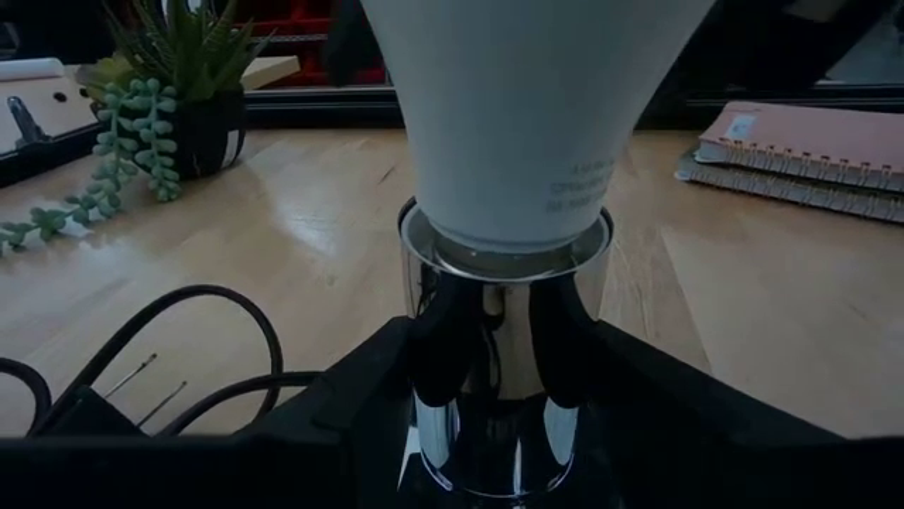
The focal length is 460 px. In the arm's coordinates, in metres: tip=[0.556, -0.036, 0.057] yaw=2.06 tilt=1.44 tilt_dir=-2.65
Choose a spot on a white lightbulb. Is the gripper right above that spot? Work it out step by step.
White lightbulb: at (528, 77)
Spot straight below the gripper: (495, 463)
Gap right in the picture ≈ 0.001 m
Gap up in the picture ≈ -0.026 m (measured parallel to the ground, though from here the point appears above the landing spot)
Picture right, in the arm's axes = (cos(yaw), sin(yaw)) = (cos(2.06), sin(2.06)) = (-0.470, 0.883)
Picture up, in the arm's axes = (-sin(yaw), cos(yaw)) = (-0.883, -0.470)
Move = gap right * picture right + gap up * picture up = 0.001 * (-0.470, 0.883) + (-0.026) * (-0.883, -0.470) = (0.022, 0.013) m
Goal = tip + move = (0.556, -0.036) + (0.022, 0.013) = (0.578, -0.023) m
Distance to move = sqrt(0.022^2 + 0.013^2) = 0.026 m
Lined up (within 0.02 m)? 0.026 >= 0.02, so no
